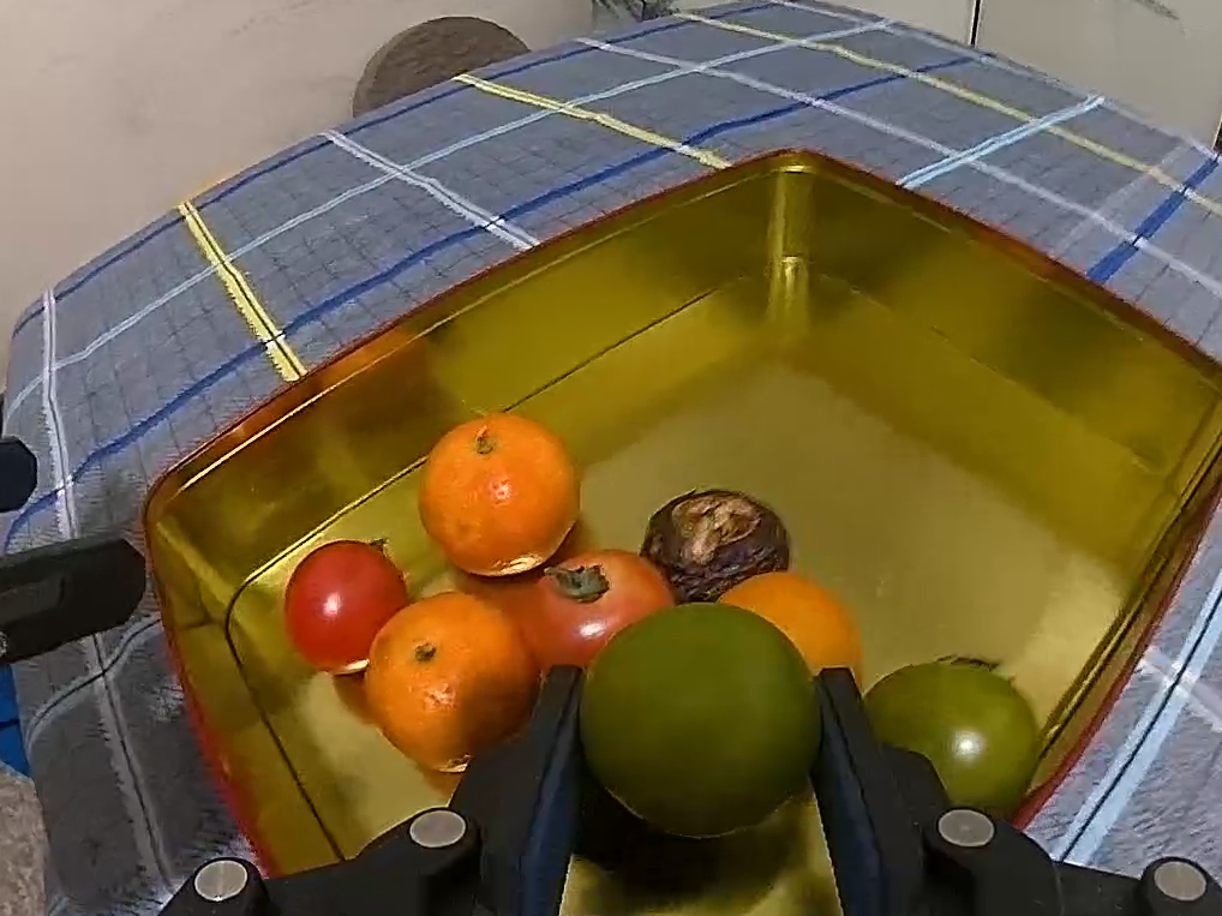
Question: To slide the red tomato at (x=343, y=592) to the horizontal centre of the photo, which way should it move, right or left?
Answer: right

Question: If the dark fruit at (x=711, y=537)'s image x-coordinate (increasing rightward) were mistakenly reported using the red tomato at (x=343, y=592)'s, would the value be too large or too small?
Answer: too small

